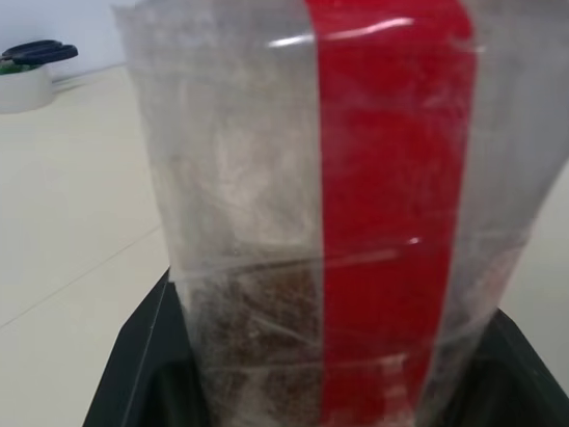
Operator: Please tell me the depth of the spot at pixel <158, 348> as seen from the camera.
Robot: 62 millimeters.
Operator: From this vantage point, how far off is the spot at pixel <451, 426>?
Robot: 70 millimeters.
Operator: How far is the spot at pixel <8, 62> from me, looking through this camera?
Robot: 458 millimeters.
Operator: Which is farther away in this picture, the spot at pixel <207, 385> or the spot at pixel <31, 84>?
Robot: The spot at pixel <31, 84>.
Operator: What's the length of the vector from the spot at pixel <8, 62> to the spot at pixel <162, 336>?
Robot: 536 millimeters.
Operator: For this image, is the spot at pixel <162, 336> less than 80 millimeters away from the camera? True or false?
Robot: True.
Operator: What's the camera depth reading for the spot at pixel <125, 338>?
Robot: 68 millimeters.
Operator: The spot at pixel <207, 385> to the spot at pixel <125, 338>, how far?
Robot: 17 millimeters.
